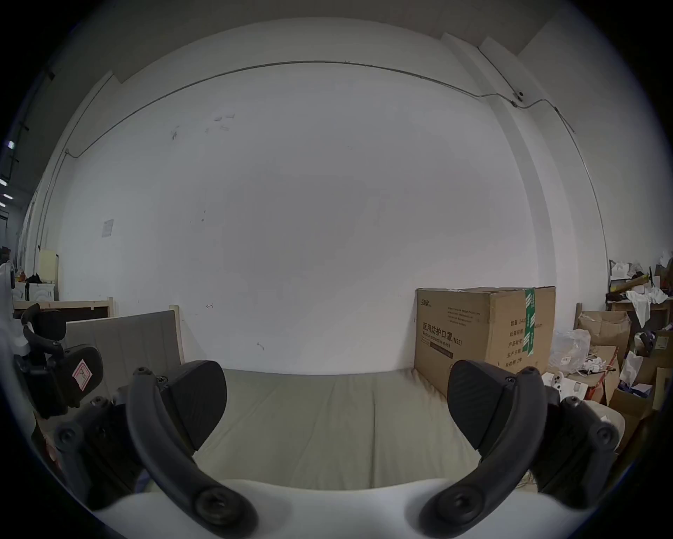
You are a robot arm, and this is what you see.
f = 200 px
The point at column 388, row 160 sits 117.7 centimeters from the camera.
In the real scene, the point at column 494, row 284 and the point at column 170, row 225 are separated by 237.0 centimeters, point to point.
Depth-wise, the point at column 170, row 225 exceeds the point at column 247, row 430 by 55.1 centimeters.
